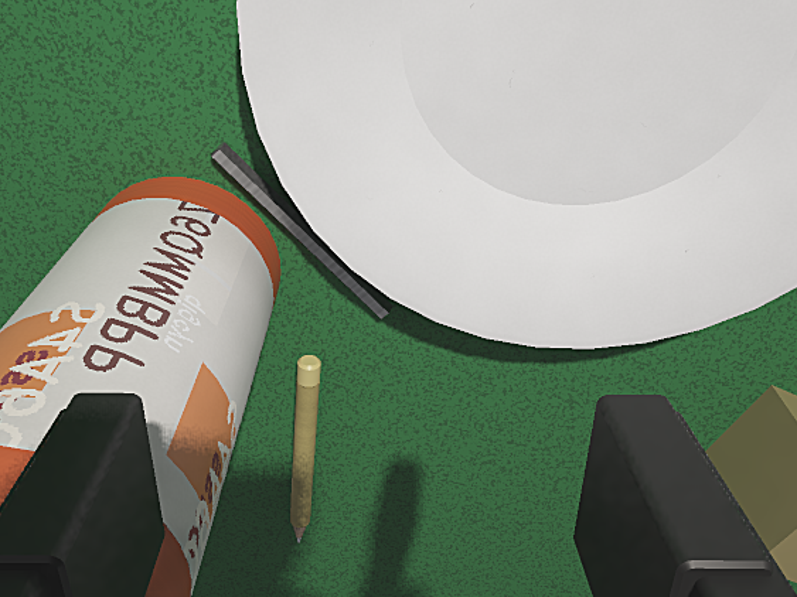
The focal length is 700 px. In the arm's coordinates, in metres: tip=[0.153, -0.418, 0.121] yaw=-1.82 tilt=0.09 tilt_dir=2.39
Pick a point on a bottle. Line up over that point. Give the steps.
Bottle: at (106, 327)
Going straight down, the gripper lands at: (385, 171)
Gap right in the image ≈ -0.056 m
Gap up in the image ≈ -0.008 m
Image right, in the arm's axes = (cos(yaw), sin(yaw)) = (cos(-1.82), sin(-1.82)) = (-0.247, -0.969)
Image up, in the arm's axes = (-sin(yaw), cos(yaw)) = (0.969, -0.247)
Move = gap right × image right + gap up × image up = -0.056 × (-0.247, -0.969) + (-0.008) × (0.969, -0.247) = (0.006, 0.056) m
New position = tip + move = (0.153, -0.418) + (0.006, 0.056) = (0.159, -0.362) m
Distance to move = √(0.006² + 0.056²) = 0.056 m
Lined up before moving (within 0.02 m)? 0.056 ≥ 0.02, so no
